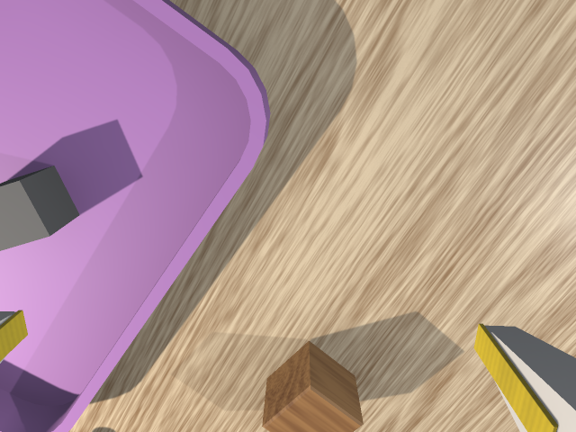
Operator question: how far should I jog the arm left/right and up/down to center on the tray at pixel (x=123, y=176)?
A) left 0.088m, then up 0.001m
B) right 0.088m, then up 0.001m
Answer: A) left 0.088m, then up 0.001m
What side-to-side motion aligns the claw with the cube at pixel (x=311, y=395)?
A) right 0.020m
B) left 0.020m
Answer: A) right 0.020m
With 0.1m more along my pointing direction, would I still be short of the tray at pixel (x=123, y=176)?
A) Yes
B) No
Answer: A) Yes
From the wrist camera, does the spot at (x=328, y=264) show up left or right of the gripper?
A) right
B) left
Answer: A) right
How far are the pincers' tips from the block at pixel (x=33, y=207)?
A) 0.169m
B) 0.102m
Answer: A) 0.169m
What's the image-vertical offset of the cube at pixel (x=311, y=395) from the gripper's line in the wrist camera?
A) up 0.119m
B) down 0.119m
Answer: B) down 0.119m
Is the spot at (x=58, y=137) further left than the gripper is?
A) Yes
B) No
Answer: A) Yes
